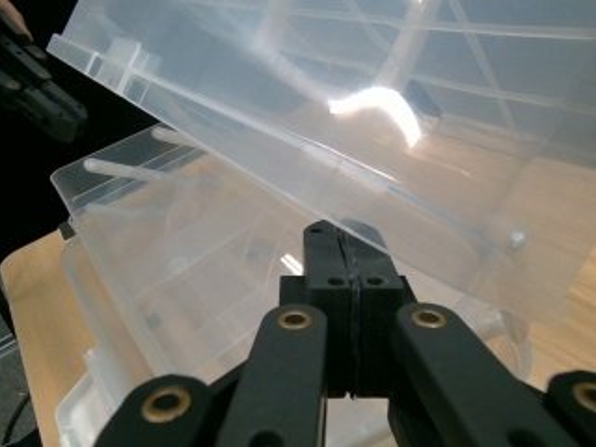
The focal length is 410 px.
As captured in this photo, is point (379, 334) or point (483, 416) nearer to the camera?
point (483, 416)

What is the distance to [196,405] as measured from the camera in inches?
2.12

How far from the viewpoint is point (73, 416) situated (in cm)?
25.9

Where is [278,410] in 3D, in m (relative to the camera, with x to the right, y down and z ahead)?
(-0.002, 0.023, 0.050)

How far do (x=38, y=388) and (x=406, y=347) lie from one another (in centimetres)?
40.5

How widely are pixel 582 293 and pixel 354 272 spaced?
0.344m

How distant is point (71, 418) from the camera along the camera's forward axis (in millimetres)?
258

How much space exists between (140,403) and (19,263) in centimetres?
55.7

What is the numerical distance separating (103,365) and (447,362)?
242mm

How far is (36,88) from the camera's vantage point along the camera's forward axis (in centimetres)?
30.7

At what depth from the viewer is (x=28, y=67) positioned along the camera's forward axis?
304mm

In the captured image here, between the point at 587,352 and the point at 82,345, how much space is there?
0.433 m

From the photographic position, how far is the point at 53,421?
0.331m

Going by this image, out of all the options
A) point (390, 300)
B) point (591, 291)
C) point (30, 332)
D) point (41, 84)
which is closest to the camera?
point (390, 300)

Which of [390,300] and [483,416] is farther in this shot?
[390,300]

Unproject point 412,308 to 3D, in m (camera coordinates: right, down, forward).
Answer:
(0.021, 0.015, 0.072)

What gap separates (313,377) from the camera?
5.6 centimetres

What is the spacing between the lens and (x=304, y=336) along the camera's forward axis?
2.58 inches

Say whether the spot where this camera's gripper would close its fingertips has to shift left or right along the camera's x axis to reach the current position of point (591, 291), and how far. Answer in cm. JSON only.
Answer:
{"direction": "right", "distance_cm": 23.9}

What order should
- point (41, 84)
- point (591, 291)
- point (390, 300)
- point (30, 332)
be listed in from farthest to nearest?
1. point (30, 332)
2. point (591, 291)
3. point (41, 84)
4. point (390, 300)

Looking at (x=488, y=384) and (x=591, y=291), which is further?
(x=591, y=291)

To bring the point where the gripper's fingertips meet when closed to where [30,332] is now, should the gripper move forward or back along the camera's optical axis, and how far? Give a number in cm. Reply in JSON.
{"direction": "forward", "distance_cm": 30.0}

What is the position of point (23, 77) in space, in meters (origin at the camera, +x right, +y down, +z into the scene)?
(-0.208, -0.111, 0.308)

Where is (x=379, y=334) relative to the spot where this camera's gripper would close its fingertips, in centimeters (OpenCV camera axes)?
(0.5, 1.5, -3.4)

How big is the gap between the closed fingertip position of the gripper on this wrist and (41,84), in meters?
0.302

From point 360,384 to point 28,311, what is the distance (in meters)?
0.470

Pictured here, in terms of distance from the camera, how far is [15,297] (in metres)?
0.458
